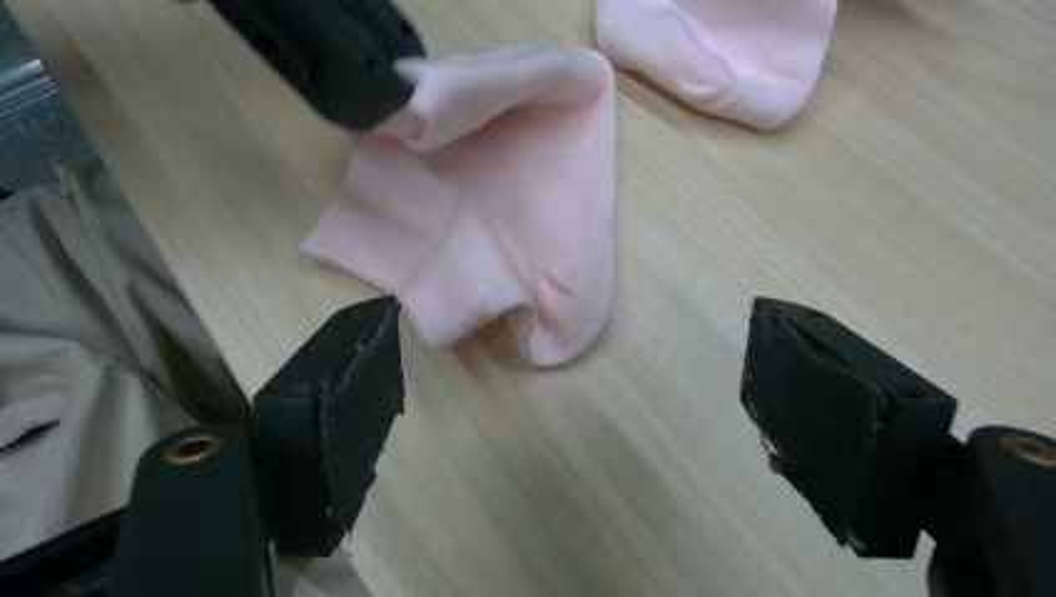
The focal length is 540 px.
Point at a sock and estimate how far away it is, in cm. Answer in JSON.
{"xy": [509, 210], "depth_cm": 15.6}
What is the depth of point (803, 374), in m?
0.08
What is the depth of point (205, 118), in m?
0.18
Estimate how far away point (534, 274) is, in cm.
14.8
